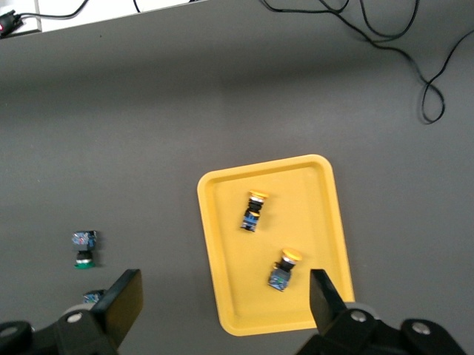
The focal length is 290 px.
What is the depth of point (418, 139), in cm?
55.0
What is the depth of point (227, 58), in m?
0.589
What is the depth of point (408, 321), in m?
0.099
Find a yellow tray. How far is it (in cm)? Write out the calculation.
Pixel: (300, 220)
Edges: (261, 162), (290, 330)
Size in the image = sqrt((290 - 261)^2 + (330 - 162)^2) = 170 px
Actual size: about 33.5 cm
Depth = focal length * actual size / size in the image = 290 * 33.5 / 170 = 57.1 cm
